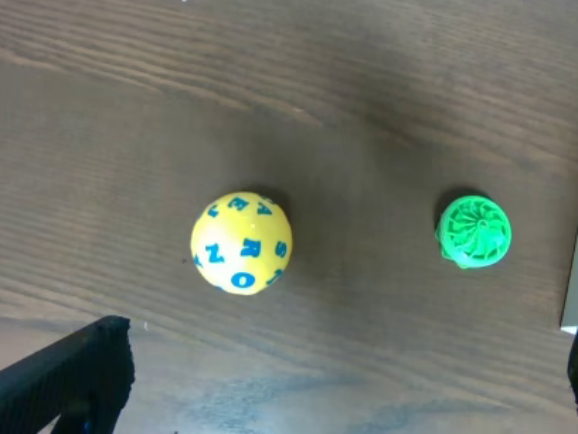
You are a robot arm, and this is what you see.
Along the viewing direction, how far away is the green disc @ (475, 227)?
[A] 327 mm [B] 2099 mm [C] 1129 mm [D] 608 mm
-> A
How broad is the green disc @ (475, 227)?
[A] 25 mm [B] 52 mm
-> B
